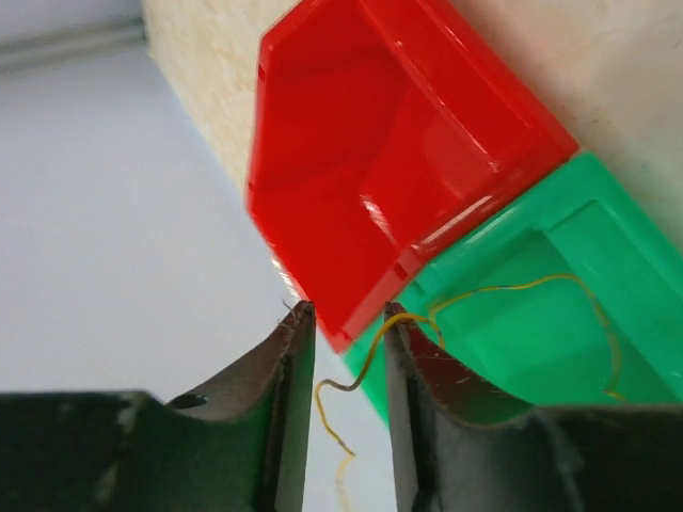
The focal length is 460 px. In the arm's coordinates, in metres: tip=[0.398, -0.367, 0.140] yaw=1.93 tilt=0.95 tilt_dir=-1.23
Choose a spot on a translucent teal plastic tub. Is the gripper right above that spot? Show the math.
Translucent teal plastic tub: at (573, 228)
Spot straight below the gripper: (444, 260)
Gap right in the picture ≈ 0.024 m
Gap up in the picture ≈ 0.015 m
Picture right, in the arm's axes = (cos(yaw), sin(yaw)) = (cos(1.93), sin(1.93)) = (-0.352, 0.936)
Picture up, in the arm's axes = (-sin(yaw), cos(yaw)) = (-0.936, -0.352)
Move = gap right × picture right + gap up × picture up = 0.024 × (-0.352, 0.936) + 0.015 × (-0.936, -0.352) = (-0.022, 0.017) m
Target = tip + move = (0.398, -0.367) + (-0.022, 0.017) = (0.376, -0.350) m
Distance to move = √((-0.022)² + 0.017²) = 0.028 m
Lined up (within 0.02 m)? 0.028 ≥ 0.02, so no
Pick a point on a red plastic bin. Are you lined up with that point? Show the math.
Red plastic bin: at (407, 136)
Spot straight below the gripper: (444, 260)
Gap right in the picture ≈ -0.098 m
Gap up in the picture ≈ -0.031 m (measured in the arm's xy plane; from this camera angle, the point appears above the landing spot)
Picture right, in the arm's axes = (cos(yaw), sin(yaw)) = (cos(1.93), sin(1.93)) = (-0.352, 0.936)
Picture up, in the arm's axes = (-sin(yaw), cos(yaw)) = (-0.936, -0.352)
Move = gap right × picture right + gap up × picture up = -0.098 × (-0.352, 0.936) + (-0.031) × (-0.936, -0.352) = (0.064, -0.081) m
Target = tip + move = (0.398, -0.367) + (0.064, -0.081) = (0.462, -0.448) m
Distance to move = √(0.064² + (-0.081)²) = 0.103 m
Lined up (within 0.02 m)? 0.103 ≥ 0.02, so no
